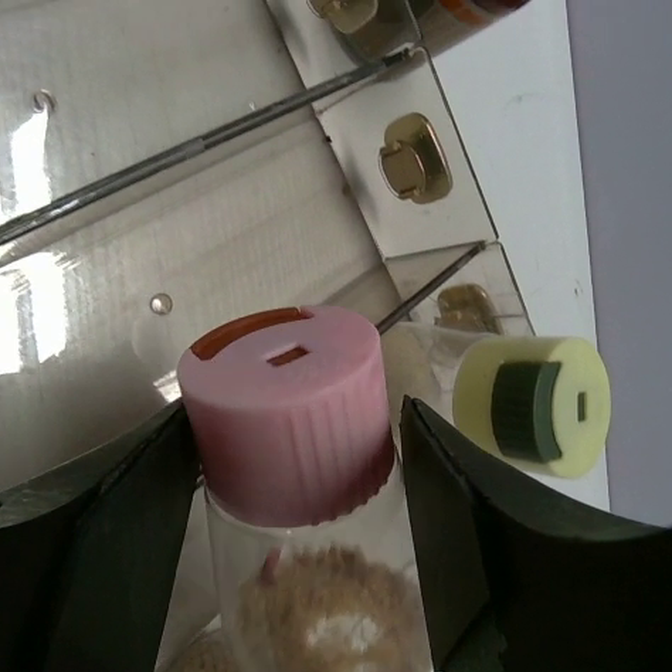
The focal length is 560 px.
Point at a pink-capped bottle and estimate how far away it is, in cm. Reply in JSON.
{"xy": [284, 386], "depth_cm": 11.0}
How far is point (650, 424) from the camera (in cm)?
38.0
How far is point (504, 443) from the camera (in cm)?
17.8
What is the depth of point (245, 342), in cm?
12.9
